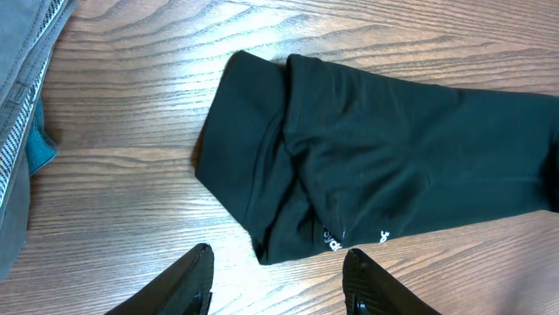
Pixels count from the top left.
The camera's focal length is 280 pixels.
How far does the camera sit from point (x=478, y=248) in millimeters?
433
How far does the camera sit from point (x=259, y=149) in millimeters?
273
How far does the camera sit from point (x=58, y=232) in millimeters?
231
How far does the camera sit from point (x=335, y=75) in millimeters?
280
